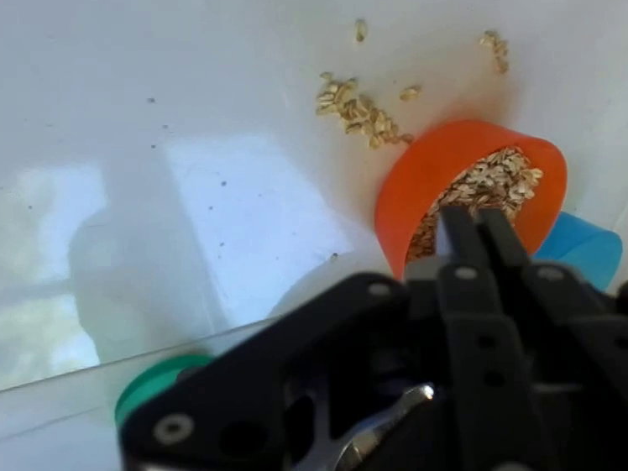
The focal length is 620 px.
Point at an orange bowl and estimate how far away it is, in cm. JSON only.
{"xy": [406, 186], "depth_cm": 33.2}
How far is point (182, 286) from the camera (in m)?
0.312
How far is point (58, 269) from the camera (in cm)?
27.0
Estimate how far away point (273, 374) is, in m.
0.095
